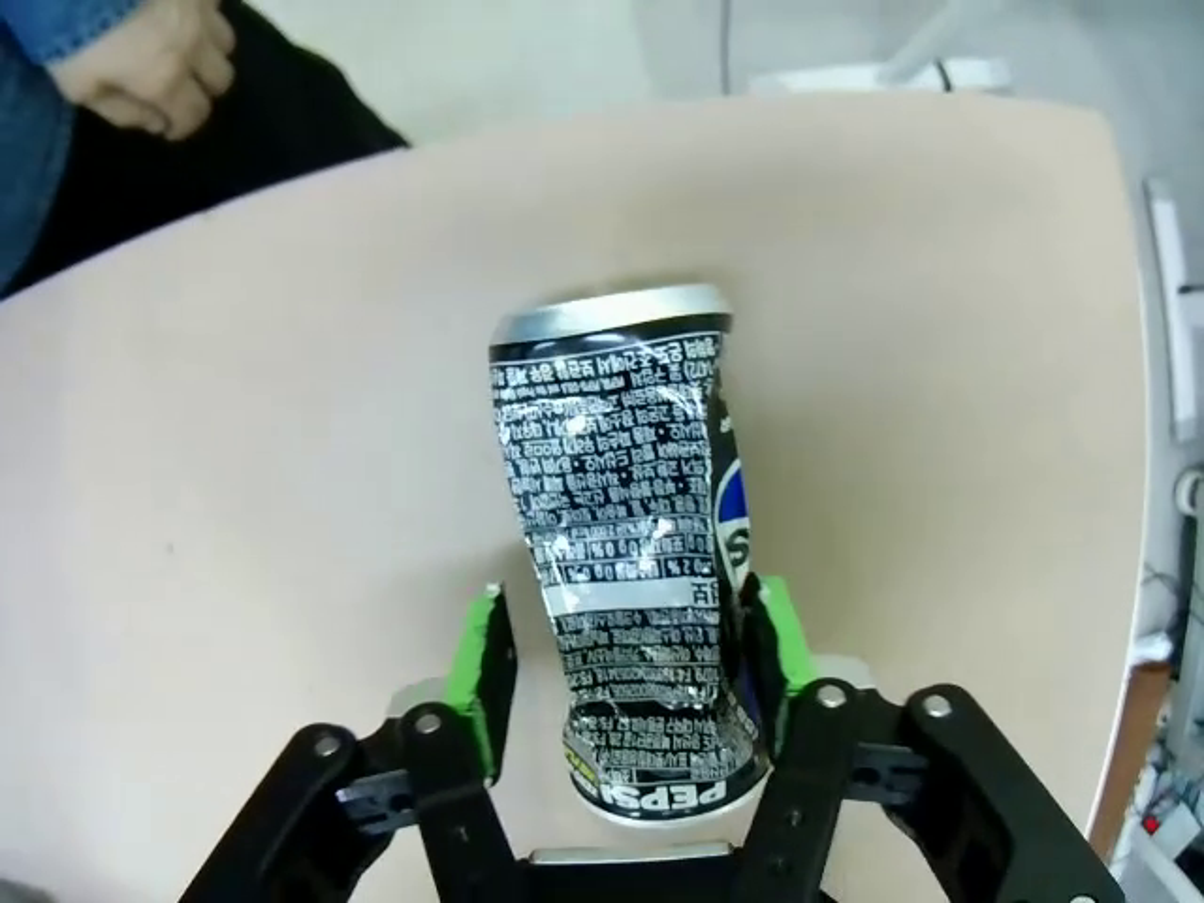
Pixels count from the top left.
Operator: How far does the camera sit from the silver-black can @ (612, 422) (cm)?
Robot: 12cm
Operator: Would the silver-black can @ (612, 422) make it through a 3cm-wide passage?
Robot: No
